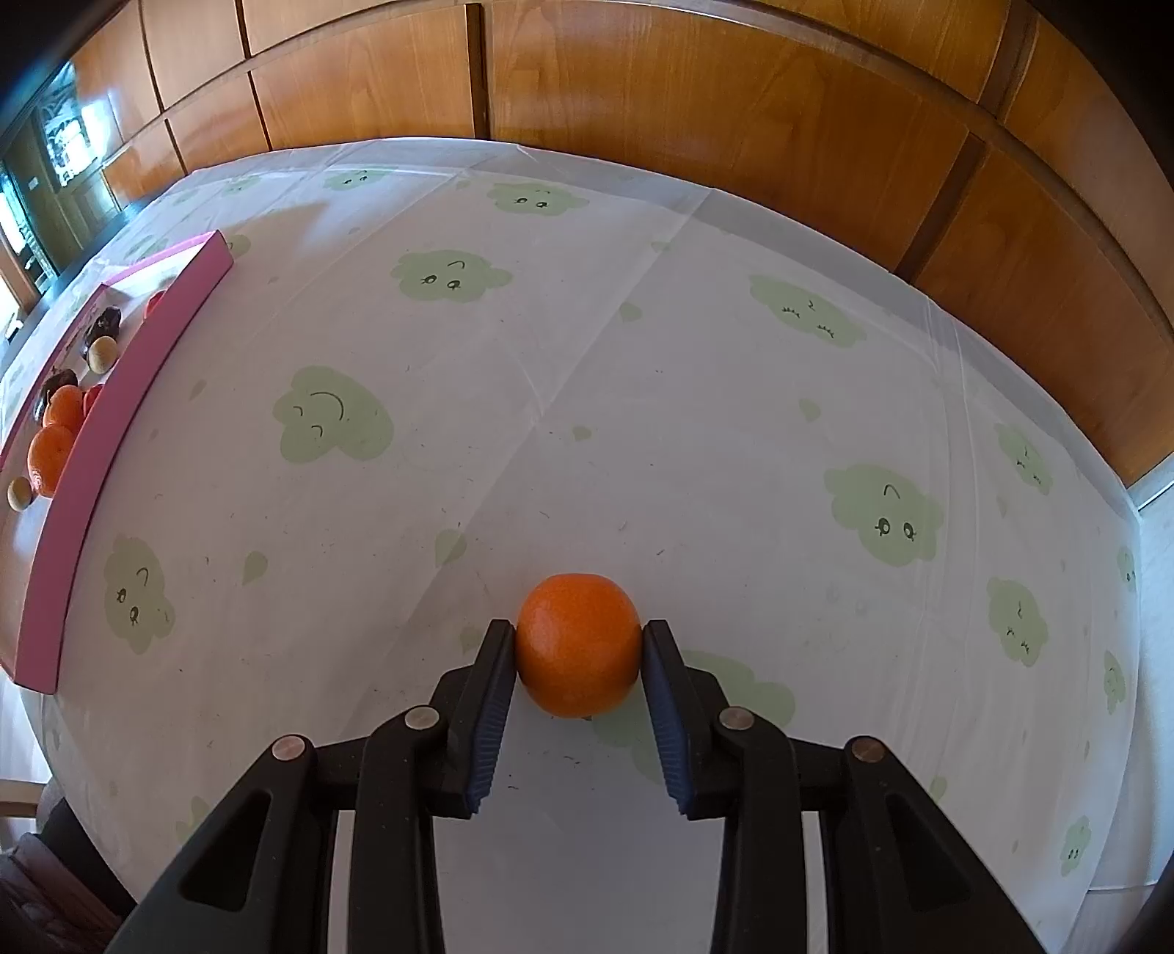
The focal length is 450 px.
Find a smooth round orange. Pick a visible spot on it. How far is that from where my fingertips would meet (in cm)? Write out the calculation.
Where the fingertips would meet: at (581, 637), depth ~ 12.9 cm
Smooth round orange: at (577, 647), depth ~ 10.7 cm
Ahead = object depth - fingertip depth = 10.7 - 12.9 = -2.2 cm
Right of the fingertips ~ -0.1 cm
Down from the fingertips ~ -0.3 cm
Total distance = sqrt(ahead**2 + right**2 + down**2) = sqrt((-2.2)**2 + (-0.1)**2 + (-0.3)**2) = 2.2 cm
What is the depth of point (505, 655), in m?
0.10
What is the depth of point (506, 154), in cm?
27.1
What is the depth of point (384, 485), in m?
0.15
